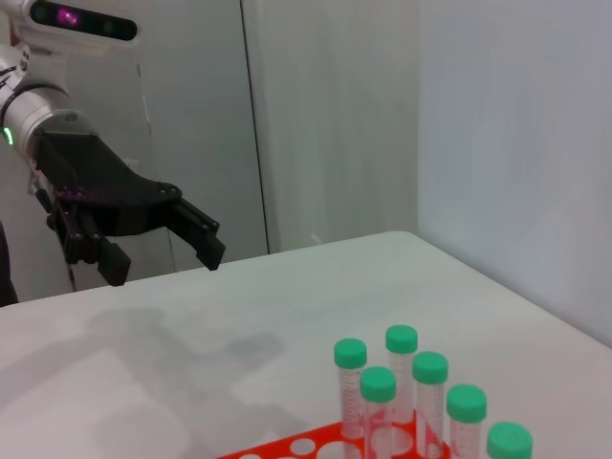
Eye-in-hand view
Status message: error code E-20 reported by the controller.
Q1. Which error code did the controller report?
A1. The controller reported error code E-20.

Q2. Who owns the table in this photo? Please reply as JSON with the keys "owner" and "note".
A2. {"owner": null, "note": "The photo doesn't show who owns the table."}

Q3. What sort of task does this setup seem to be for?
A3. Robotic handling of tubes in a rack

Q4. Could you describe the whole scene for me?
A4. A white table holds a red rack with several clear tubes that have green caps. At the upper left, a robot arm with a black two-fingered gripper hangs over the table. Pale grey and white panels stand behind it.

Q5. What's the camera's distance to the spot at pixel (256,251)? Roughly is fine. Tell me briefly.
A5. Looks like 1.8 metres.

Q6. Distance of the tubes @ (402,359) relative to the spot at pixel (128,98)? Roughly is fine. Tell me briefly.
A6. Around 1.3 metres.

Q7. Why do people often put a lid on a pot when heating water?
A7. A lid traps heat and steam, so the water boils sooner.

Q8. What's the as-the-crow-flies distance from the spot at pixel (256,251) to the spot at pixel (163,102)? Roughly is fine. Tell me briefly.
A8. Roughly 0.5 metres in a straight line.

